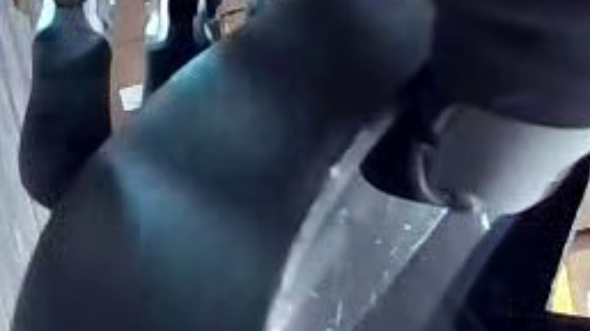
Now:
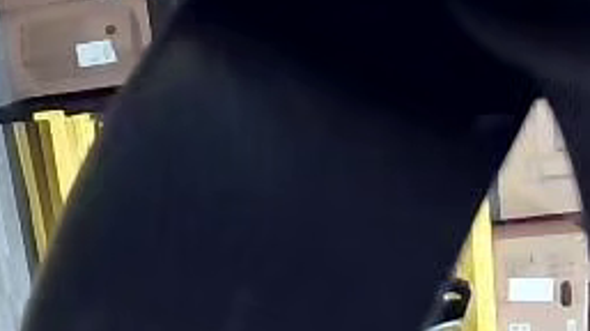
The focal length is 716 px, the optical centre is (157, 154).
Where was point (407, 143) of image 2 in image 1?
moved
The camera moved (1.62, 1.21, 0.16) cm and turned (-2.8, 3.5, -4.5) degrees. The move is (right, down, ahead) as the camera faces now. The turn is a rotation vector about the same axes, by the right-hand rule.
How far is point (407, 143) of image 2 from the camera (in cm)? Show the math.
Match in image 1: it moved, so can't triangulate
Estimated depth ≈ 7.6 cm
